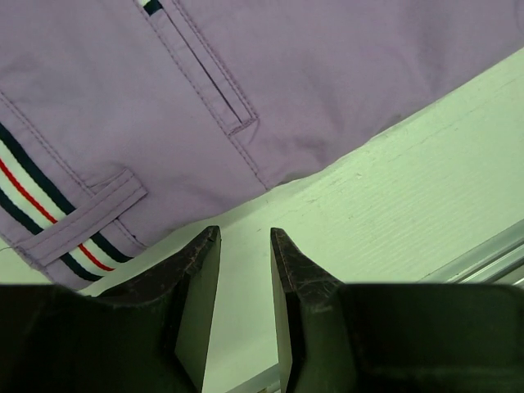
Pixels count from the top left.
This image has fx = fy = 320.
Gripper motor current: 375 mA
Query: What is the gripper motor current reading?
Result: The gripper motor current is 375 mA.
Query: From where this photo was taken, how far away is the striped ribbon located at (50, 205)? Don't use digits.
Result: fourteen centimetres
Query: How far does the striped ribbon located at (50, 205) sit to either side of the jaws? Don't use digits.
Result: nine centimetres to the left
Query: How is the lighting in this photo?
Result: Dim, with a greenish tint
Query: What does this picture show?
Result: A purple-grey piece of fabric with stitched seams and striped trim lies on a pale surface, with two dark gripper jaws in front of it.
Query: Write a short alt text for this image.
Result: Dark gripper jaws near a mauve garment laid on a pale surface.
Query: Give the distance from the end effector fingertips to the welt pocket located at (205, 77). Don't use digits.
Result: seven centimetres
